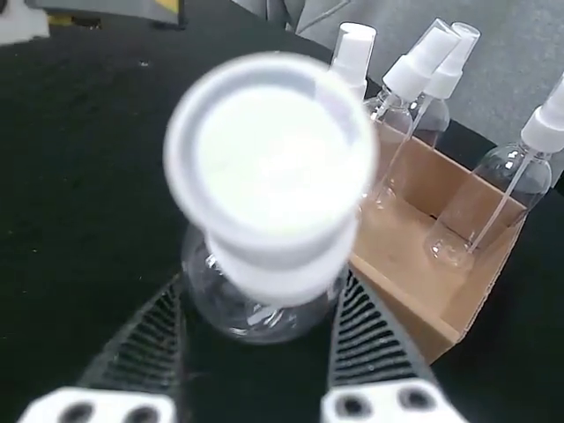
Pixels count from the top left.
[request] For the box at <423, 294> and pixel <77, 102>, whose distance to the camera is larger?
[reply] Pixel <77, 102>
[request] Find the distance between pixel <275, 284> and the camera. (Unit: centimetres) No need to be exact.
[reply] 9 centimetres
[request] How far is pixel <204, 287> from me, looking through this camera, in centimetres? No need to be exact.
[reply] 12 centimetres
